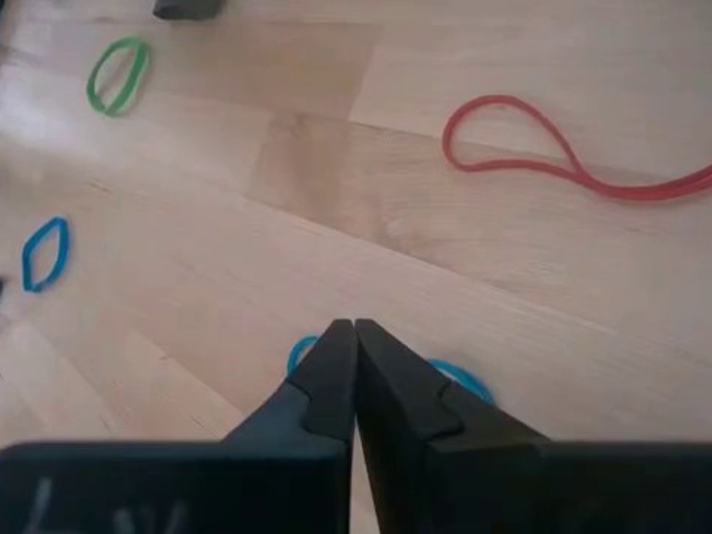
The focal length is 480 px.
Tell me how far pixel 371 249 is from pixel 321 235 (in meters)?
0.028

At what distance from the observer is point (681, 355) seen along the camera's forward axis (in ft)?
0.461

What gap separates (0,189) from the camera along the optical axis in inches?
16.58

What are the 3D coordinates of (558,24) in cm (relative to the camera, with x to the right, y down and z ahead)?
(7.1, -8.6, 17.6)

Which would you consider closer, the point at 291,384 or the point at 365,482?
the point at 291,384

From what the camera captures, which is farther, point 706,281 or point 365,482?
point 365,482

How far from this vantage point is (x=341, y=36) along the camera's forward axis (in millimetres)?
230

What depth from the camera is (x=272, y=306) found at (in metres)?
0.220

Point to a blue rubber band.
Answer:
(454, 377)

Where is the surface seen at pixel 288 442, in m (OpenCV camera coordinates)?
(-0.008, 0.021, 0.057)

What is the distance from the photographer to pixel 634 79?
0.526 ft

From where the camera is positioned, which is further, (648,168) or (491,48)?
(491,48)

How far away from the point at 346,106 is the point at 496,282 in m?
0.107

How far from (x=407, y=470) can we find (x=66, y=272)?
0.335m

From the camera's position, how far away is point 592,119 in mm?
164

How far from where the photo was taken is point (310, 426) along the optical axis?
0.061 meters

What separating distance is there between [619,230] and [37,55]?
522 mm

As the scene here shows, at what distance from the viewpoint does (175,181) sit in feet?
0.912
